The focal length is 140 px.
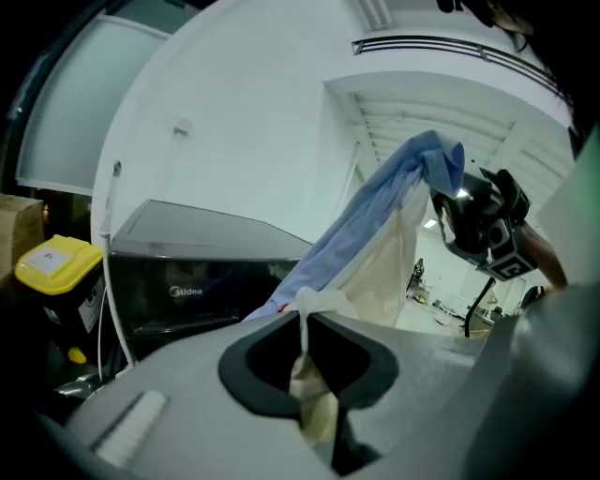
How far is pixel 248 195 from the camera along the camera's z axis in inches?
37.72

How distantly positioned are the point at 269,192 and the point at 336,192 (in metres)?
1.133

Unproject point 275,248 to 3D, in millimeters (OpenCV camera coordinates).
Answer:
(-68, 18, 351)

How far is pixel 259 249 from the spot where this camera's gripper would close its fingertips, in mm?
218

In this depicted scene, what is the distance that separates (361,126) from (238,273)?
227.6 cm

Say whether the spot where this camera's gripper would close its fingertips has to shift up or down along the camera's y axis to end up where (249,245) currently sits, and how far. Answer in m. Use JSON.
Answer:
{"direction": "up", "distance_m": 0.046}

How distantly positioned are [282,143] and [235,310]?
1176 mm

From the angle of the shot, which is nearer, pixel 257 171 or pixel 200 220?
pixel 200 220

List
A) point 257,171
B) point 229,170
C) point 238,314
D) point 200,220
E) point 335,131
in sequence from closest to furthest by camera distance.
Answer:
point 238,314, point 200,220, point 229,170, point 257,171, point 335,131

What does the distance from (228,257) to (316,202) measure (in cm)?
152.2

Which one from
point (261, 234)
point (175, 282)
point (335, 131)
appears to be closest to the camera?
point (175, 282)

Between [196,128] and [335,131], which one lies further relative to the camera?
[335,131]

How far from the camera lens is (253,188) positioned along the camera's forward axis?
0.965 meters

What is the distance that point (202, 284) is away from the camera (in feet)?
0.585

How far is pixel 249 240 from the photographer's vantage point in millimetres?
346

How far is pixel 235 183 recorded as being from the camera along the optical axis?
850 millimetres

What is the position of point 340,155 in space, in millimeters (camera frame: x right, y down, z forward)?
(506, -1137, 1640)

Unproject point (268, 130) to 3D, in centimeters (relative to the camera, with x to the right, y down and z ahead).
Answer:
(-24.0, -80.3, 84.8)

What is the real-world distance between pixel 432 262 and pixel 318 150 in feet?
17.668

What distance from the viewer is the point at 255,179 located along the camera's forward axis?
0.947 m

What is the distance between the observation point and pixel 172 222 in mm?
252

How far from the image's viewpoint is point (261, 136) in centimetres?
83.0

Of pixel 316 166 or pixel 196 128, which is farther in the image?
pixel 316 166

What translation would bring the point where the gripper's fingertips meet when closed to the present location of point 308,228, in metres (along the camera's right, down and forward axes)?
(0.076, -0.219, 1.587)

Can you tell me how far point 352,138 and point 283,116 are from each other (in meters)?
1.339

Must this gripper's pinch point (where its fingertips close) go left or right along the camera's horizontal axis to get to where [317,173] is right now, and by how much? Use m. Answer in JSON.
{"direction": "right", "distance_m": 0.159}

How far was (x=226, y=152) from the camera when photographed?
71.7cm
